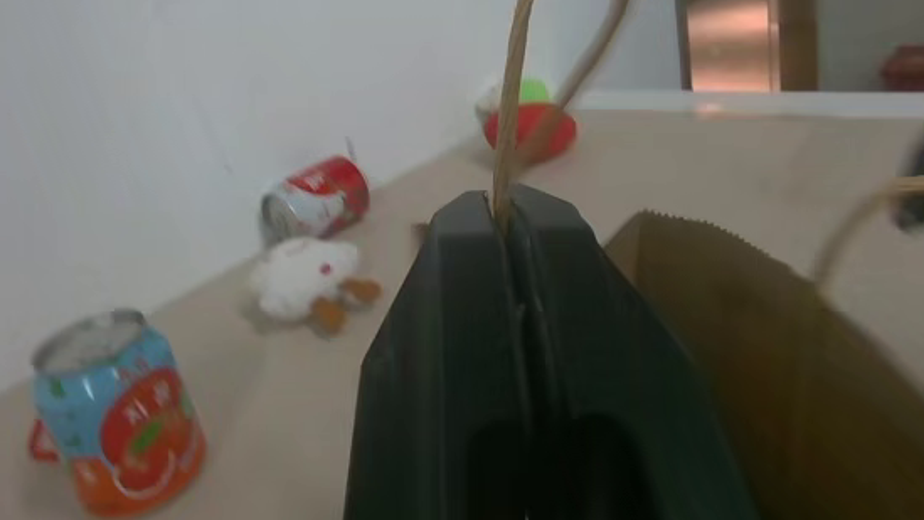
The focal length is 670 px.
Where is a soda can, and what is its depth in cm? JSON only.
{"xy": [118, 435], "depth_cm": 33.2}
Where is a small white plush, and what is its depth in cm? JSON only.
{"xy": [310, 278], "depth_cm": 49.0}
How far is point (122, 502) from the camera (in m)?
0.336
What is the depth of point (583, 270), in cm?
7.0
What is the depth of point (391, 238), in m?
0.616
